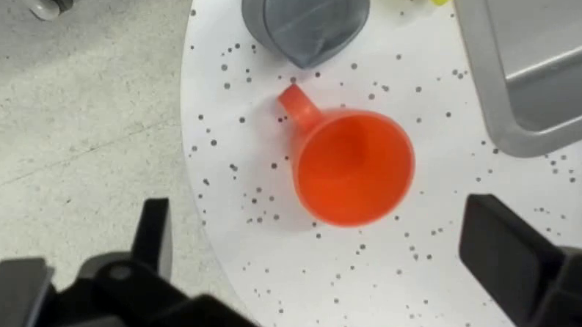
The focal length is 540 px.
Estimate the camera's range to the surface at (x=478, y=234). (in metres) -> 0.161 m.
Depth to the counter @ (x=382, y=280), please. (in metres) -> 0.323 m.
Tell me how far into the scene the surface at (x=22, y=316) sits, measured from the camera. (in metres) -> 0.093 m.
